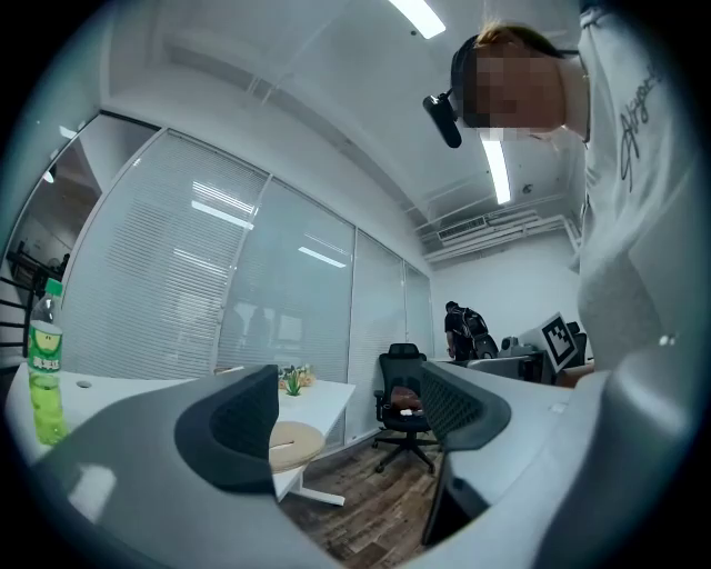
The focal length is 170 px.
Compare the depth of pixel (x=267, y=306) and pixel (x=333, y=191). Which is farther?
[A] pixel (x=333, y=191)
[B] pixel (x=267, y=306)
A

Checking: how far is pixel (x=367, y=427) from my camera right now?
[A] 0.8 m
[B] 1.4 m
[C] 5.2 m
[D] 2.8 m
B

So which is further, pixel (x=509, y=281) or pixel (x=361, y=156)?
[A] pixel (x=509, y=281)
[B] pixel (x=361, y=156)
A

What's the spatial distance between pixel (x=361, y=156) and pixel (x=509, y=281)?
[A] 3.3 m
[B] 5.3 m
[C] 8.4 m
A

At what distance from the camera does pixel (x=278, y=193) appear?
[A] 2.2 m
[B] 0.8 m
[C] 0.5 m
[D] 1.3 m
D

What's the camera's distance to pixel (x=406, y=415)?
[A] 0.1 m
[B] 1.1 m
[C] 0.5 m
[D] 0.2 m
B

